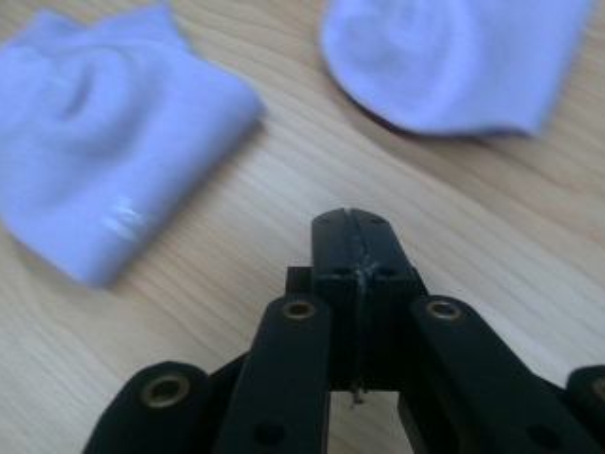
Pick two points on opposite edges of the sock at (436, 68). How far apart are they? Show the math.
Physical span ≈ 8.1 cm
Edges: (329, 68), (566, 68)
Span in pixels = 566 - 329 = 237 px
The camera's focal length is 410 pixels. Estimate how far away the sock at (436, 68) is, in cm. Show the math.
Depth = focal length * physical span / span in pixels = 410 * 8.1 / 237 = 14.0 cm
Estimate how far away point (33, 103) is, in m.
0.153
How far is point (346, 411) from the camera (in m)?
0.112
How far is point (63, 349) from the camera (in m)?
0.123
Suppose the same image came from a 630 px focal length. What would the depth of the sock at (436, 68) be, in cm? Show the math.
Depth = focal length * physical span / span in pixels = 630 * 8.1 / 237 = 21.5 cm
